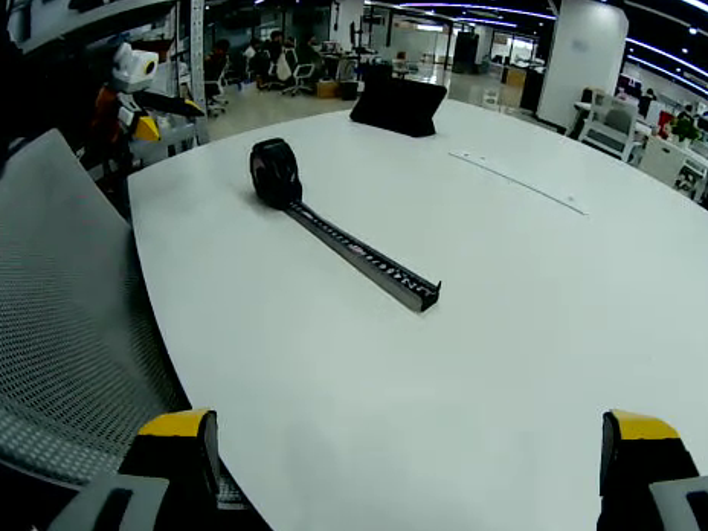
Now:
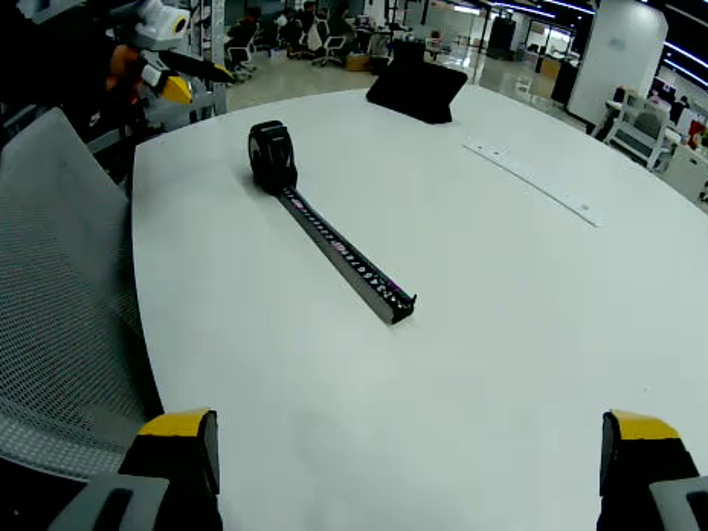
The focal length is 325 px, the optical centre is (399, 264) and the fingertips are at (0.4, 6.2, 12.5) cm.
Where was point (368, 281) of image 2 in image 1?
[391, 276]
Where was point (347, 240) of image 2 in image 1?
[363, 242]
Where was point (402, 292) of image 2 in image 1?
[425, 281]
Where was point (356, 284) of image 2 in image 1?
[379, 280]
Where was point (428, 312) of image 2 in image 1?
[450, 299]
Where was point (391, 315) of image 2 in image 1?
[419, 303]
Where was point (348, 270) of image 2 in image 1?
[369, 269]
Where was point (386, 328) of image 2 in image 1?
[416, 316]
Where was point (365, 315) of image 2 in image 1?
[392, 306]
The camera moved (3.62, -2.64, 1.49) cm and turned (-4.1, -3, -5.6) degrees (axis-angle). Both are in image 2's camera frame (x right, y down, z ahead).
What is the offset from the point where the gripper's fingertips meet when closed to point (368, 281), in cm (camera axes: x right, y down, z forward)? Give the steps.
Same point in image 1: (391, 276)
Lens distortion: small
Corrected for the turn = (391, 276) rotated by (4.1, 3, 5.6) degrees = (408, 253)
Parallax in x = 408 − 368 = 40 px
Pixels from centre = 408 − 399 = 9 px
Depth = (focal length × move right − pixels from centre × move ahead) / parallax = (325 × 3.62 − 9 × 1.49) / 40 = (1176.5 − 13.41) / 40 = 1163.09 / 40 = 29.1 cm
Right of the camera = (x − centre x) × depth / focal length = (368 − 399) × 29.1 / 325 = -2.8 cm
Down from the camera = (y − centre y) × depth / focal length = (281 − 264) × 29.1 / 325 = 1.5 cm
Offset = (right, down, depth) − fingertips = (-2.8, 1.5, 29.1) − (0.4, 6.2, 12.5) = (-3.2, -4.7, 16.6) cm
Would the fingertips close on that exact spot? no
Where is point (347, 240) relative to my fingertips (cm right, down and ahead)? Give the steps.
Same point in image 1: (363, 242)
Lens distortion: small
Corrected for the turn = (363, 242) rotated by (4.1, 3, 5.6) degrees = (383, 216)
Parallax in x = 383 − 347 = 36 px
Pixels from centre = 383 − 399 = -16 px
Depth = (focal length × move right − pixels from centre × move ahead) / parallax = (325 × 3.62 − (-16) × 1.49) / 36 = (1176.5 − (-23.84)) / 36 = 1200.34 / 36 = 33.3 cm
Right of the camera ≈ -5.5 cm
Down from the camera ≈ -2.5 cm
Offset = (right, down, depth) − fingertips = (-5.5, -2.5, 33.3) − (0.4, 6.2, 12.5) = (-5.9, -8.7, 20.8) cm
Would the fingertips close on that exact spot? no
